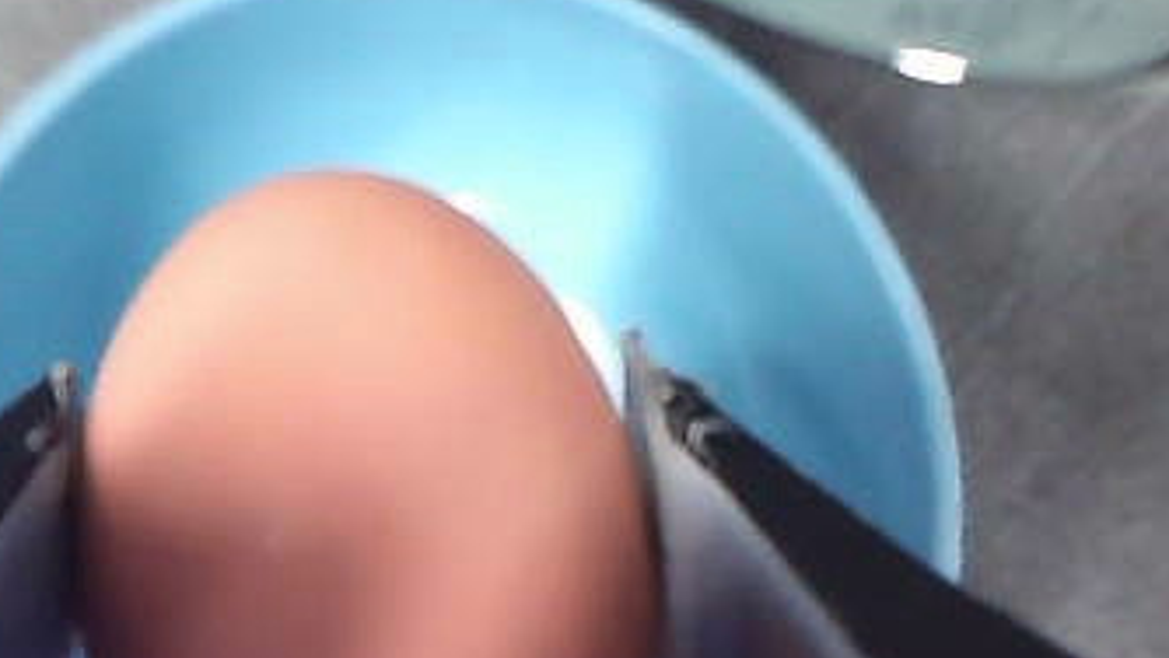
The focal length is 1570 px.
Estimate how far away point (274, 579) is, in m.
0.10
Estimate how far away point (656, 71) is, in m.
0.19
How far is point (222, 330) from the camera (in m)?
0.12
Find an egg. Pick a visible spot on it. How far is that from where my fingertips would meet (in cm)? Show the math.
Where the fingertips would meet: pixel (366, 414), depth ~ 13.4 cm
Egg: pixel (365, 526), depth ~ 10.5 cm
Forward = object depth - fingertip depth = 10.5 - 13.4 = -2.9 cm
Right of the fingertips ~ 0.0 cm
Down from the fingertips ~ 0.2 cm
Distance = sqrt(forward**2 + right**2 + down**2) = sqrt((-2.9)**2 + 0.0**2 + 0.2**2) = 2.9 cm
